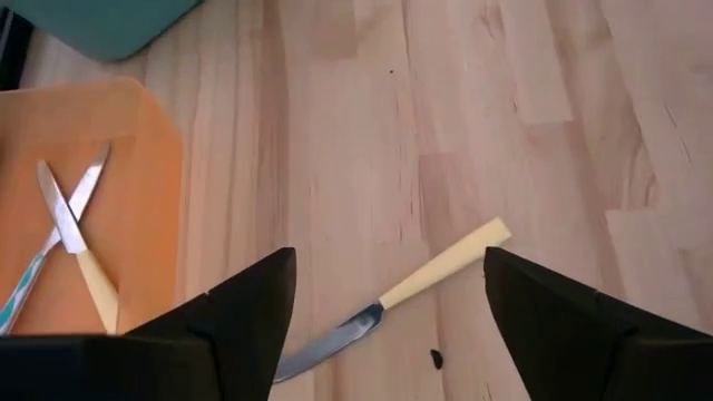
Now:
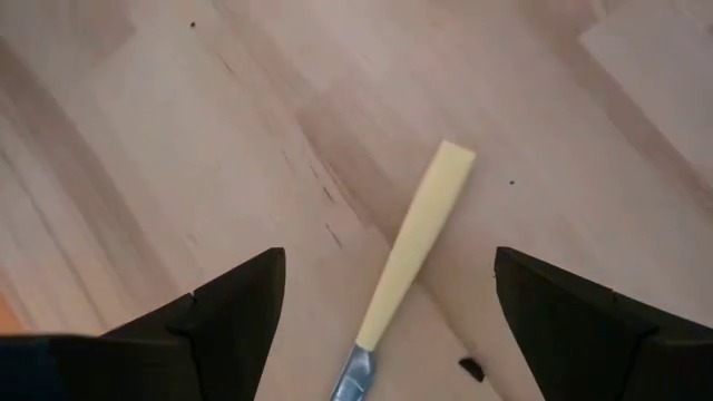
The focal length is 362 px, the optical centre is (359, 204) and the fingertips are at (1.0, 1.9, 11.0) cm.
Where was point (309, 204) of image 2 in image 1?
[396, 207]
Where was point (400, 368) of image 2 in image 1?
[392, 332]
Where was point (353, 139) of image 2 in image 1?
[444, 187]
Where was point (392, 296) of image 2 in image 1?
[416, 285]
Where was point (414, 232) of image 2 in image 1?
[449, 259]
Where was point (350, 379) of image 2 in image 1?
[357, 322]
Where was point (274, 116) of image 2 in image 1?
[407, 148]
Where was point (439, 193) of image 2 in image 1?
[477, 244]
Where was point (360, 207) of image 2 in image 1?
[425, 227]
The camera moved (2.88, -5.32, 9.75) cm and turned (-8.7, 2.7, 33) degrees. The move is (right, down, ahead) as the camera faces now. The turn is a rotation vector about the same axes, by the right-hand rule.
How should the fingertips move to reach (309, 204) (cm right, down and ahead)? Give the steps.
Match in image 1: (396, 207)
Lens distortion: small
With the camera's turn undone = (396, 207) rotated by (8.7, -2.7, -33) degrees = (360, 139)
Shift in y = 139 - 204 = -65 px
Pixels from centre = 139 - 204 = -65 px
Depth = (focal length * move down - pixels from centre * move ahead) / shift = (362 * (-5.32) - (-65) * 9.75) / (-65) = (-1925.84 - (-633.75)) / (-65) = -1292.09 / (-65) = 19.9 cm
Right of the camera = (x - centre x) * depth / focal length = (309 - 359) * 19.9 / 362 = -2.7 cm
Down from the camera = (y - centre y) * depth / focal length = (204 - 204) * 19.9 / 362 = 0.0 cm
From the fingertips = (right, down, depth) - fingertips = (-2.7, 0.0, 19.9) - (1.0, 1.9, 11.0) = (-3.7, -1.9, 8.9) cm
Would closing now pinch that exact spot? no
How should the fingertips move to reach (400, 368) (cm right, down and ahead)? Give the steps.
Match in image 1: (392, 332)
Lens distortion: small
With the camera's turn undone = (392, 332) rotated by (8.7, -2.7, -33) degrees = (422, 243)
Shift in y = 243 - 368 = -125 px
Pixels from centre = 243 - 204 = 39 px
Depth = (focal length * move down - pixels from centre * move ahead) / shift = (362 * (-5.32) - 39 * 9.75) / (-125) = (-1925.84 - 380.25) / (-125) = -2306.09 / (-125) = 18.4 cm
Right of the camera = (x - centre x) * depth / focal length = (400 - 359) * 18.4 / 362 = 2.1 cm
Down from the camera = (y - centre y) * depth / focal length = (368 - 204) * 18.4 / 362 = 8.3 cm
From the fingertips = (right, down, depth) - fingertips = (2.1, 8.3, 18.4) - (1.0, 1.9, 11.0) = (1.1, 6.4, 7.4) cm
Would closing now pinch that exact spot? no
